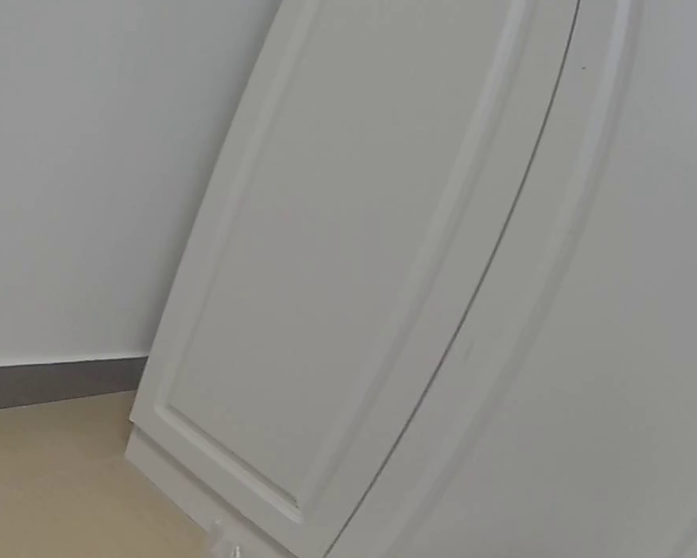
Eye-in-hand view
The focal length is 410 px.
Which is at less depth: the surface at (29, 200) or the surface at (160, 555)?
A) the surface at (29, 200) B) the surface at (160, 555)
B
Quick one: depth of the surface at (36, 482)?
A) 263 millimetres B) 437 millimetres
B
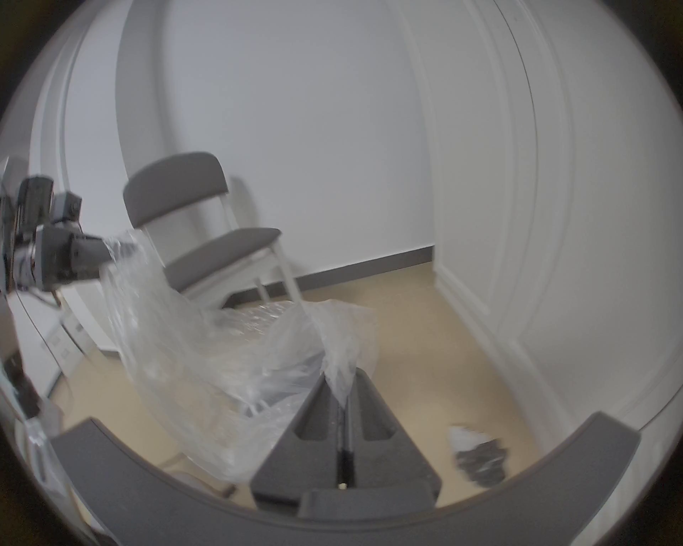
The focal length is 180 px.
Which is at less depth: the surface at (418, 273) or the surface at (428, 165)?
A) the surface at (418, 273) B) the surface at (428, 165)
B
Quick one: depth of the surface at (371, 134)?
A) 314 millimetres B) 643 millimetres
B
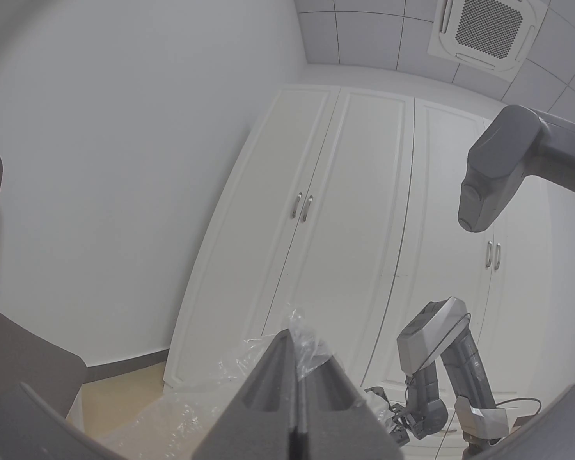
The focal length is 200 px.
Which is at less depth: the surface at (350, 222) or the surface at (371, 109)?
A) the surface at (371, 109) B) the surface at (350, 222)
B
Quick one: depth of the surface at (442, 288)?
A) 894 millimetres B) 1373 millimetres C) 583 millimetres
C
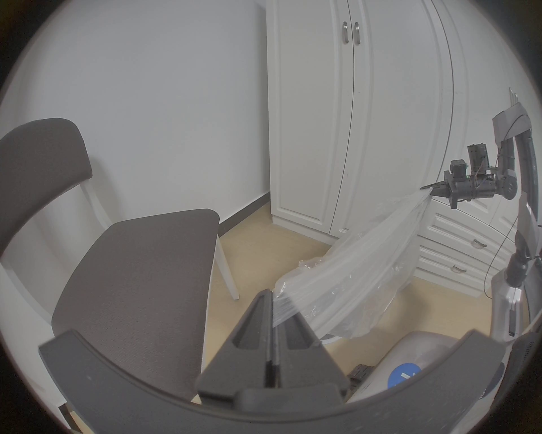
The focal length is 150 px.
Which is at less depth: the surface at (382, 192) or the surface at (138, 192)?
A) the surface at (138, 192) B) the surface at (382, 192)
A
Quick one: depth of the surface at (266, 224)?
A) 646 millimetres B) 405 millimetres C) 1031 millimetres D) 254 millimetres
C
